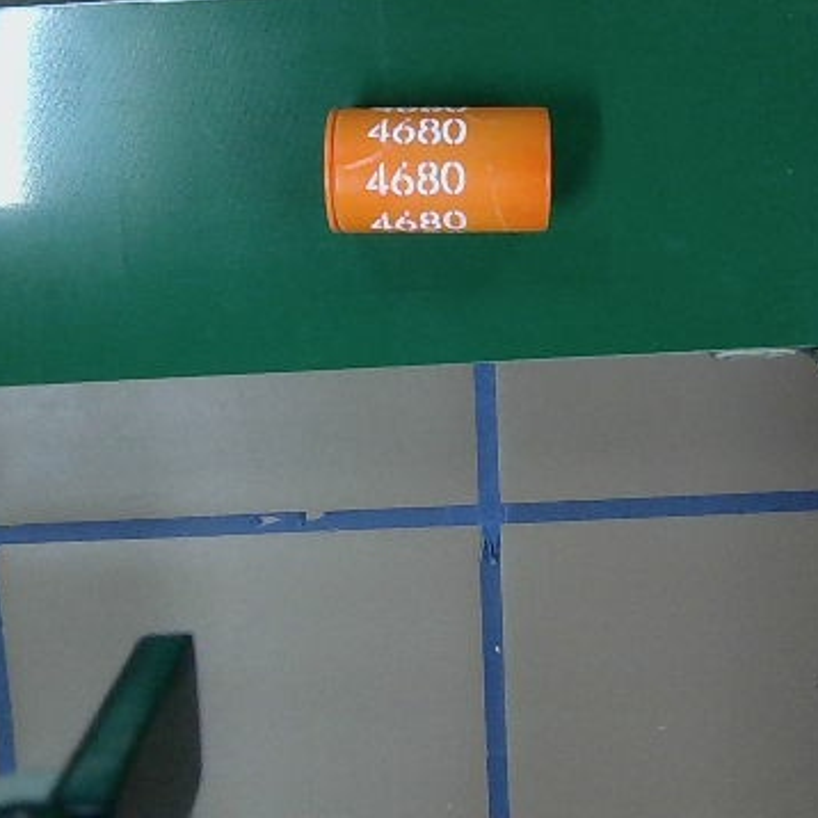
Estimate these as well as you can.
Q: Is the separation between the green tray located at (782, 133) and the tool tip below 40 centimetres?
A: yes
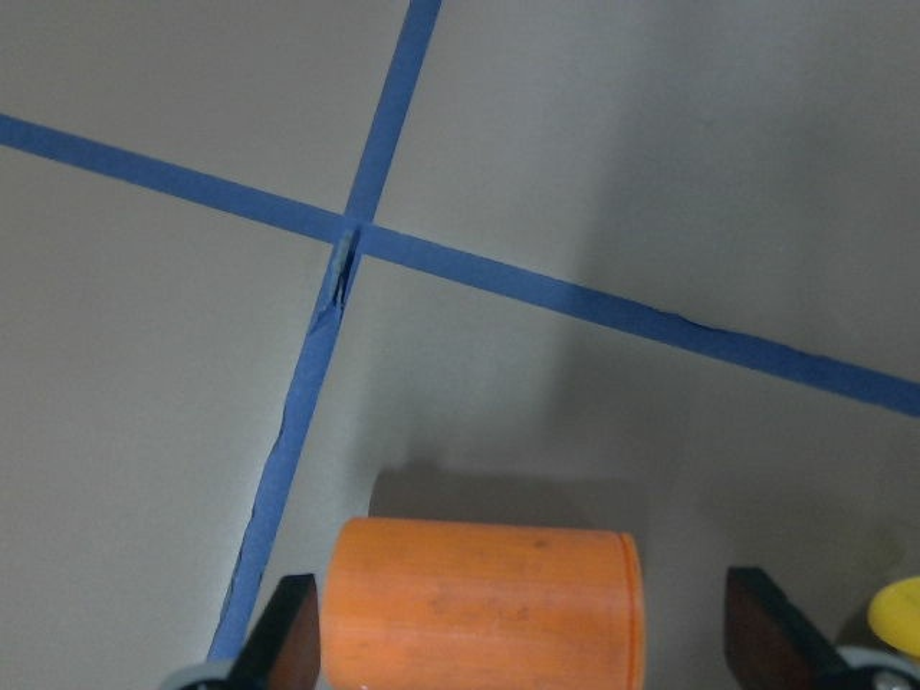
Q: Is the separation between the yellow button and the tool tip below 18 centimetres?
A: yes
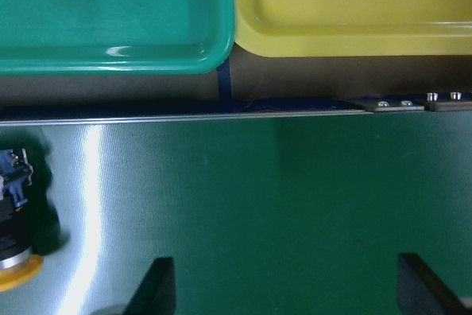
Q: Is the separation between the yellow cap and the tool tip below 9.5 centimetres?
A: no
